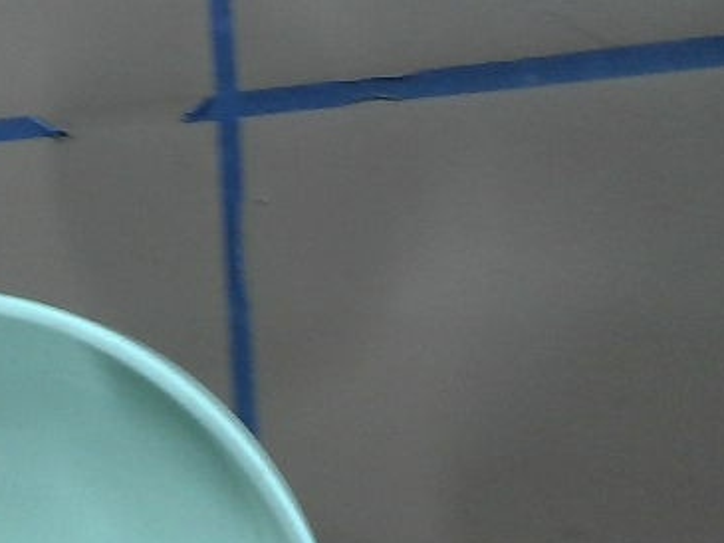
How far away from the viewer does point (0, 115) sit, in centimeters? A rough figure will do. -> About 37 cm.
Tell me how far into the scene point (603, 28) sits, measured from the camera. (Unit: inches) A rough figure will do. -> Roughly 12 in.
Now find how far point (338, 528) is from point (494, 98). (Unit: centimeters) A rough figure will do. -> My estimate is 17 cm.
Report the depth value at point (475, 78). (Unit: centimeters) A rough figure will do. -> That's 32 cm.
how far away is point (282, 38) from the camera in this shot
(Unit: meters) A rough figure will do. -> 0.34 m from the camera.
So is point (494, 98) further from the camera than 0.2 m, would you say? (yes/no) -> Yes
